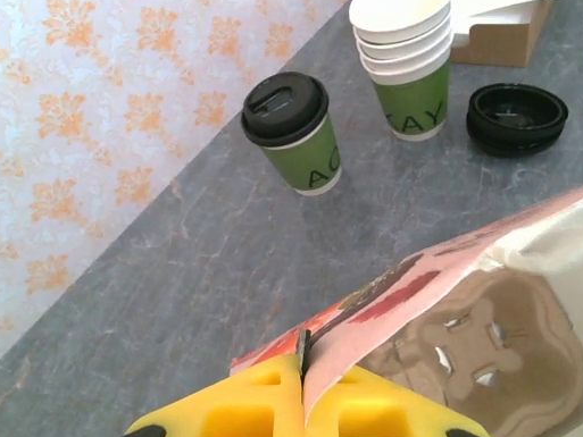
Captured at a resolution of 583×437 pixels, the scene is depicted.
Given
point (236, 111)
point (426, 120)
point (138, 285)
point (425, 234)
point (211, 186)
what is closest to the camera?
point (425, 234)

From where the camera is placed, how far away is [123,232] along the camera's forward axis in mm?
578

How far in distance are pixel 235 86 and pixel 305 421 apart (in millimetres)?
592

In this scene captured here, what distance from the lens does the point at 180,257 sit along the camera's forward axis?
52.2 cm

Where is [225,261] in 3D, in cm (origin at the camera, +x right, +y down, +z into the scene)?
(-7.2, 4.8, 49.5)

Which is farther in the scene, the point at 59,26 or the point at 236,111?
the point at 236,111

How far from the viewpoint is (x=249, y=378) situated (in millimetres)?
80

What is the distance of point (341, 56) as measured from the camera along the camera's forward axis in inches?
24.54

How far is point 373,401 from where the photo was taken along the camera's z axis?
0.234 feet

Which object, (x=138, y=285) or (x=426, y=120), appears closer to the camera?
(x=426, y=120)

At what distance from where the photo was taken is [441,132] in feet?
1.609

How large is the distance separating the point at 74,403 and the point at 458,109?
52.0 centimetres

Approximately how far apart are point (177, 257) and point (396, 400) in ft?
1.563

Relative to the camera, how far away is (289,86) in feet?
1.403

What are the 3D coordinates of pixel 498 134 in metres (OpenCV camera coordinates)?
(0.195, -0.079, 0.415)

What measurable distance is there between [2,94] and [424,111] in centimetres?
41.2

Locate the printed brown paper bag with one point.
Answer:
(486,268)

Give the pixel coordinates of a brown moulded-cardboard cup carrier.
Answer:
(486, 361)

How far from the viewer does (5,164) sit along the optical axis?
450 mm
